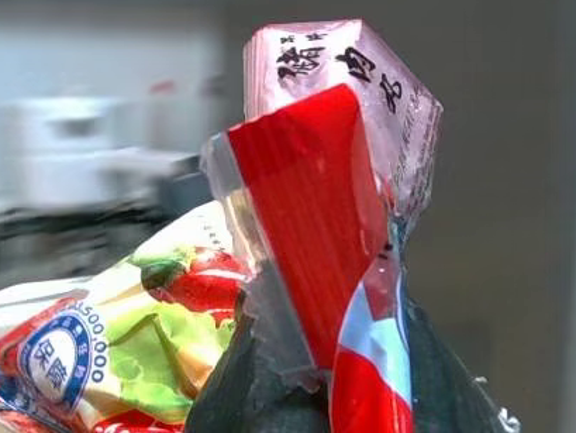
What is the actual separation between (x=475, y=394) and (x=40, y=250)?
0.83m

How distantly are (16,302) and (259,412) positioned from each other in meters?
0.62

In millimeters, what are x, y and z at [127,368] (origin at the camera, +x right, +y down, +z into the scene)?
(-32, 30, 113)

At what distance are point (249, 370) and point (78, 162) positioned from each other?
858 mm

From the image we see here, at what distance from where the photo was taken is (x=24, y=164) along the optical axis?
2.808 ft

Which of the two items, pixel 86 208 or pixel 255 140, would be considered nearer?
pixel 255 140

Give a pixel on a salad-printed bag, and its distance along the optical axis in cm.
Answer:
(106, 370), 11.2 cm

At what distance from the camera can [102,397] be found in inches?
4.34

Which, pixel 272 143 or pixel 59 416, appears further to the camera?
pixel 59 416

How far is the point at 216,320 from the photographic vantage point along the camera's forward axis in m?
0.12

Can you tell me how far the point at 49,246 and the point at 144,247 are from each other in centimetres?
76.5

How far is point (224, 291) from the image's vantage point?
0.383 feet

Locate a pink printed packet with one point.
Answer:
(397, 129)

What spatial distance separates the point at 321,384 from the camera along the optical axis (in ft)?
0.21

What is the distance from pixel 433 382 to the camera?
0.207ft

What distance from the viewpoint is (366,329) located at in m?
0.06

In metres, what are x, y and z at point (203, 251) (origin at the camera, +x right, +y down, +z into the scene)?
(-0.018, 0.008, 0.121)

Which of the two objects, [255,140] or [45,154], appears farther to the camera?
[45,154]

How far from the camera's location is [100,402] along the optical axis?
0.11m
